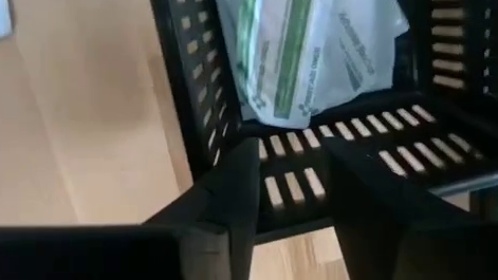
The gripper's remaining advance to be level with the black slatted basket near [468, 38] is 1.3 inches.
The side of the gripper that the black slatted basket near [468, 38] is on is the right.
